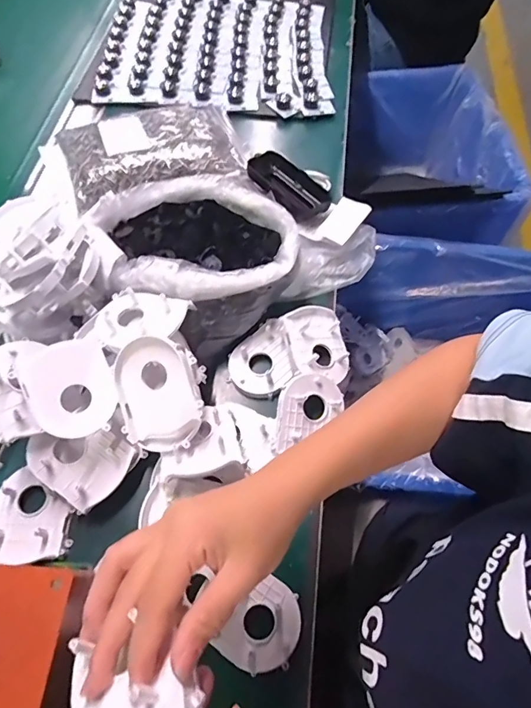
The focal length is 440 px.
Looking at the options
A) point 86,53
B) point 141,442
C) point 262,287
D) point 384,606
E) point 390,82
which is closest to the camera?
point 384,606

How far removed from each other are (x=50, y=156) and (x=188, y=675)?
0.60 m

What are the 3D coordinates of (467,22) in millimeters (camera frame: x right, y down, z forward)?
(522, -856, 1119)

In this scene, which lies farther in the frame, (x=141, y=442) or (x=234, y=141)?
(x=234, y=141)

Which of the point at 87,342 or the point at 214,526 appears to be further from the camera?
the point at 87,342

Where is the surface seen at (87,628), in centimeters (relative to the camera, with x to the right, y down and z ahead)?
(-9.5, 14.8, 24.4)

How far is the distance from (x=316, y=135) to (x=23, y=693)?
0.65 meters

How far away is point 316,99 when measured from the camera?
24.72 inches

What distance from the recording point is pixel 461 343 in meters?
0.35

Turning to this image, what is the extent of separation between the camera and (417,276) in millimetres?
761

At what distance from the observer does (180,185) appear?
18.18 inches

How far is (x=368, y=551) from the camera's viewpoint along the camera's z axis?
514mm

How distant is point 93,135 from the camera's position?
1.773 ft

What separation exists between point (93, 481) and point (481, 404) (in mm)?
314

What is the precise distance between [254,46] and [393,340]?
0.58 metres

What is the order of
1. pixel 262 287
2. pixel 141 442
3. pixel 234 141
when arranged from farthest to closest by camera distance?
pixel 234 141
pixel 262 287
pixel 141 442

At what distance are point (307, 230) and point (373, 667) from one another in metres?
0.41

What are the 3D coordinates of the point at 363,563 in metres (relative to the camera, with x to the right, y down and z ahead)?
(0.115, 0.243, 0.509)

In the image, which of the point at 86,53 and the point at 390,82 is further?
the point at 390,82

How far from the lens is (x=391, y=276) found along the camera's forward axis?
77.2 centimetres

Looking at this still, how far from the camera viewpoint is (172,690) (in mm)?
213

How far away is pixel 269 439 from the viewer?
1.339ft

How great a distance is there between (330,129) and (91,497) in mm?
548
